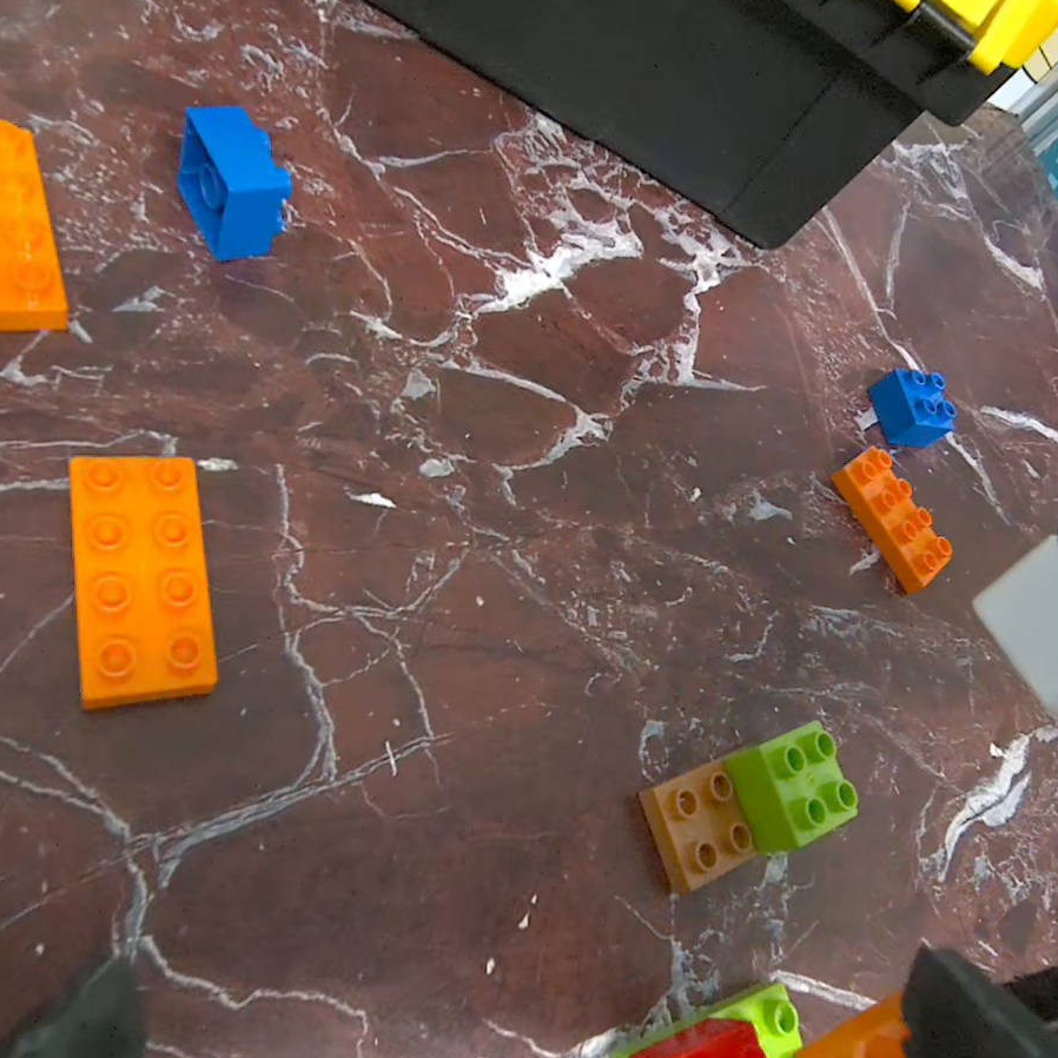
> Tap the small blue brick near [235, 191] on its side nearest the lime green brick near [793, 789]. Does it scoot left or right as the camera sees it?
left
> Which vertical edge of the frame is not the closest one to the small blue brick near [235, 191], left or right?
right
